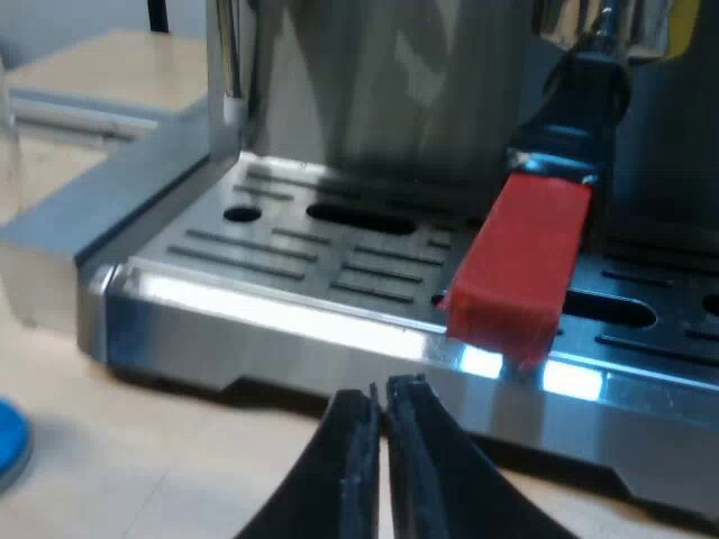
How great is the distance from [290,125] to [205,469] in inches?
7.40

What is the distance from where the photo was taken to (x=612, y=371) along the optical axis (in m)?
0.253

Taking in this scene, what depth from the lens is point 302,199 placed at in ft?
1.162

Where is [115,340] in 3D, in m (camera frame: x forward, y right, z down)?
(0.304, -0.112, 0.026)

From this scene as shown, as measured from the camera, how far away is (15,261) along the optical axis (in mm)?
333

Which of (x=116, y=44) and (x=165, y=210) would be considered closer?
(x=165, y=210)

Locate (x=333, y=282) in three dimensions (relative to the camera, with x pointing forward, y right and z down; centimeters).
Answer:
(29.4, -1.6, 0.0)

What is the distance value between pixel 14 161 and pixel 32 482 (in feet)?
0.672

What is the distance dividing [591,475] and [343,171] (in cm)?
19.9

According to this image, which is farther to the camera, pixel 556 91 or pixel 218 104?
pixel 218 104

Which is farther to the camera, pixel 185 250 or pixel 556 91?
pixel 185 250

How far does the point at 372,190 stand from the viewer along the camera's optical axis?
0.364m

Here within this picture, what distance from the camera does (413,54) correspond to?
33.5 cm

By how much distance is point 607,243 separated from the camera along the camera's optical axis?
12.84 inches

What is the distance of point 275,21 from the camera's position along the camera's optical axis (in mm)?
348

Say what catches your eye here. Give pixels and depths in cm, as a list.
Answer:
- espresso machine [428,90]: 34.1 cm

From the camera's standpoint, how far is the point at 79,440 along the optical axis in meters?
0.293

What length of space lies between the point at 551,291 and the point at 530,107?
22.1 centimetres
